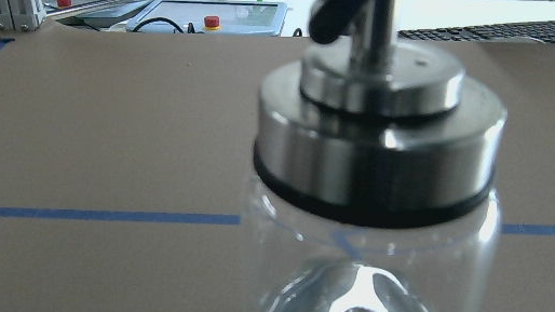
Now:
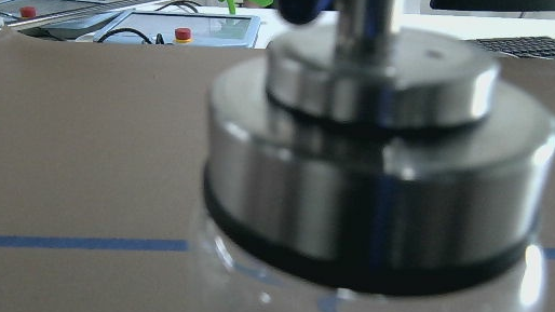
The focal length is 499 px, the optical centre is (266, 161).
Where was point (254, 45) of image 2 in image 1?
[280, 32]
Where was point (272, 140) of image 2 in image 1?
[304, 125]
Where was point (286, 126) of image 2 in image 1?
[314, 115]
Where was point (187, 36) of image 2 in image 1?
[216, 23]
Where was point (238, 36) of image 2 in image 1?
[265, 23]
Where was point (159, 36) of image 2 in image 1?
[190, 24]
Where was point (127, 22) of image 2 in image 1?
[158, 10]
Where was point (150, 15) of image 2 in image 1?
[180, 3]
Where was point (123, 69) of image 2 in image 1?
[158, 58]
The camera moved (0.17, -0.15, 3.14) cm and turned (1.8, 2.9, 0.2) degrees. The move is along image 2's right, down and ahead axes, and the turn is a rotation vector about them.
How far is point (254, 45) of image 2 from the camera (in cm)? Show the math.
In image 1: (280, 32)
Lens distortion: small
With the camera's turn undone = (280, 32) rotated by (-1.8, -2.9, -0.2) degrees = (254, 49)
Disparity in y = 49 - 45 = 4 px, too small to triangulate
Depth ≈ 93.2 cm
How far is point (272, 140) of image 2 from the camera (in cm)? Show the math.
In image 1: (304, 125)
Lens distortion: small
With the camera's turn undone = (304, 125) rotated by (-1.8, -2.9, -0.2) degrees = (279, 141)
Disparity in x = 279 - 272 = 7 px, too small to triangulate
Depth ≈ 19.5 cm
